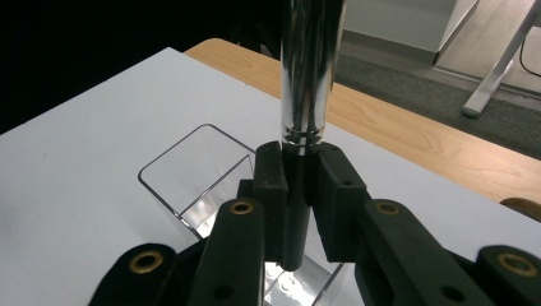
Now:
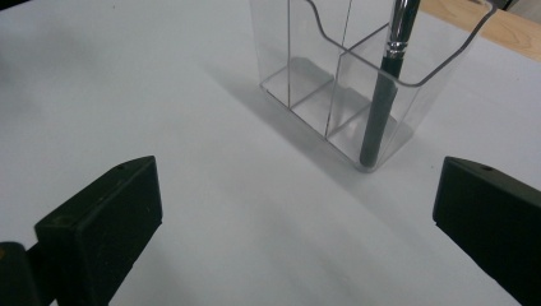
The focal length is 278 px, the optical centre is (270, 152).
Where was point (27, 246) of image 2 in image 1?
out of view
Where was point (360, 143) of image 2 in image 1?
out of view
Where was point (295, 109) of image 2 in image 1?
hidden
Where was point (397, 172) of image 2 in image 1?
out of view
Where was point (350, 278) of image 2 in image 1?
out of view
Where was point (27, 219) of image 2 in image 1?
out of view
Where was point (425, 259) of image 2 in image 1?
out of view
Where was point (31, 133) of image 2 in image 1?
out of view
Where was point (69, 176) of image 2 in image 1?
out of view
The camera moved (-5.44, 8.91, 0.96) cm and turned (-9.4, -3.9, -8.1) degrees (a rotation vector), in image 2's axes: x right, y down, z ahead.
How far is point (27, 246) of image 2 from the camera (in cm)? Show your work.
Match in image 1: out of view, so can't triangulate
Depth ≈ 18.7 cm
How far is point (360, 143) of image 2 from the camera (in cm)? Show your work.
Match in image 1: out of view, so can't triangulate
Depth ≈ 18.1 cm
